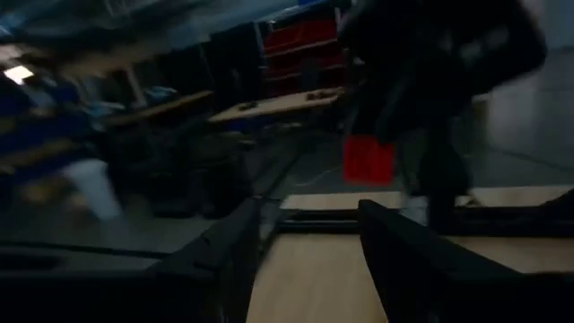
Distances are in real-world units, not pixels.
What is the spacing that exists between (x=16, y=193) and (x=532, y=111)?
654.0 cm

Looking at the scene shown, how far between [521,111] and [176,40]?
4.857 metres

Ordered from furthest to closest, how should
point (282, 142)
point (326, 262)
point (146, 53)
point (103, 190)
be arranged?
point (146, 53) > point (282, 142) > point (103, 190) > point (326, 262)

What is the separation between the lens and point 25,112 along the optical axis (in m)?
3.847

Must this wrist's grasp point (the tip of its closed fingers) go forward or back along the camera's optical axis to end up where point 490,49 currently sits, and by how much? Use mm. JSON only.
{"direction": "forward", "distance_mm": 91}

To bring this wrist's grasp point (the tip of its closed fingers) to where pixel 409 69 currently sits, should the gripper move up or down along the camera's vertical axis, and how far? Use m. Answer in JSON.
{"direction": "up", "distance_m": 0.091}

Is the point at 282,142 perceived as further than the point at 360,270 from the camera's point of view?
Yes

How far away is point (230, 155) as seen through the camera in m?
2.588

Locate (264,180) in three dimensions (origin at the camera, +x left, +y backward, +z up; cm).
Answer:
(27.5, -322.7, -18.5)

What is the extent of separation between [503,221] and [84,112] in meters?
4.417

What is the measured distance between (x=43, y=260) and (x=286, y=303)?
3.219 m

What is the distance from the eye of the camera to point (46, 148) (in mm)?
3741

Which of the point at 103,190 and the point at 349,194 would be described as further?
the point at 103,190

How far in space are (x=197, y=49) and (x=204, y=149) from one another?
1761 mm

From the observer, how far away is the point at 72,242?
113.95 inches

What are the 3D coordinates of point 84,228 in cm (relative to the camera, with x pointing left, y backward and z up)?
(223.9, -315.2, -70.4)

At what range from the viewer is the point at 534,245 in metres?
0.507

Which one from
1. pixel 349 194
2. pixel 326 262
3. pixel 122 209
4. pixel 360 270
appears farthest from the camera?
pixel 122 209

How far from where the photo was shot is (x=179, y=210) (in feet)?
9.541

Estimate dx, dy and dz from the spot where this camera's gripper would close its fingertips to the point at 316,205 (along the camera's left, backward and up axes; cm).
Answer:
(-6.4, -68.9, -9.3)

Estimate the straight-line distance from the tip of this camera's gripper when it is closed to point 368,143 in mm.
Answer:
131

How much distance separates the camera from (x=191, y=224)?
272.9 cm

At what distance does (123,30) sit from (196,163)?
11.269 ft

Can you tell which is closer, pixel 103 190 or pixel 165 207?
pixel 165 207

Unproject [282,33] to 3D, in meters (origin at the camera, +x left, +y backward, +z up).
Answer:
(0.087, -3.648, 1.644)

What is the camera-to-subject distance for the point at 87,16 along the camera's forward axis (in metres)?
4.570

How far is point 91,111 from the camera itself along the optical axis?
3.783 meters
